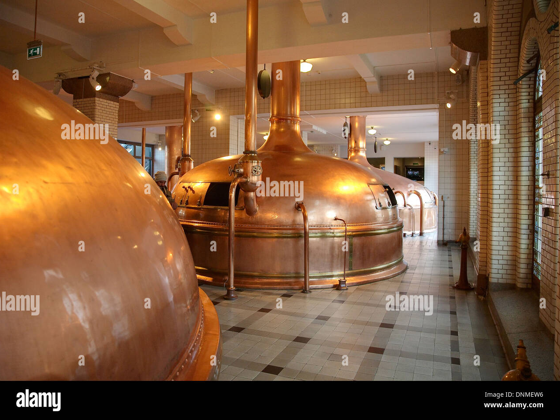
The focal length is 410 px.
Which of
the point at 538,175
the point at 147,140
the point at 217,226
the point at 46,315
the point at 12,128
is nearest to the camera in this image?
the point at 46,315

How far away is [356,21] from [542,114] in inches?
144

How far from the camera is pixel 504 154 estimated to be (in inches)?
200

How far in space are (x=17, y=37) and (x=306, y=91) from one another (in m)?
7.06

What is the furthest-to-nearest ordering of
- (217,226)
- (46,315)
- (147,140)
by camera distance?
(147,140) > (217,226) > (46,315)

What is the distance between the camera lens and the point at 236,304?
5.21 meters

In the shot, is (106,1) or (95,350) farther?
(106,1)

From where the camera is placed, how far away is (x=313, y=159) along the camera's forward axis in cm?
670

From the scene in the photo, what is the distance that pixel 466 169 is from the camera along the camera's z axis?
10.4 m

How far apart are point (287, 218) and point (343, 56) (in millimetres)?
5149

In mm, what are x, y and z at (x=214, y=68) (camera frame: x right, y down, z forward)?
(-1377, -2963, 8554)

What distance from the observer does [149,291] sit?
4.76ft

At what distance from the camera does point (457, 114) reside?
1035 centimetres

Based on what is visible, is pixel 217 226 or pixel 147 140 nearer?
pixel 217 226

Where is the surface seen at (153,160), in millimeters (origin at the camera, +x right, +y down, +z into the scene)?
(-6701, -2628, 21747)

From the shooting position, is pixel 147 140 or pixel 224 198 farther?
pixel 147 140

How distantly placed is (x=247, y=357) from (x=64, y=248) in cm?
268

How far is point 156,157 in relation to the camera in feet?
71.1

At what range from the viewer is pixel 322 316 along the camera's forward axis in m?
4.75

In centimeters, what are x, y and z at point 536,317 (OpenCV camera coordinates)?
(244, 102, 389)

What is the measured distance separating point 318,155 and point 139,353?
6.10 metres

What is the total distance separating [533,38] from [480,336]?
305 centimetres

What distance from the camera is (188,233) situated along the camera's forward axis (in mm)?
6472
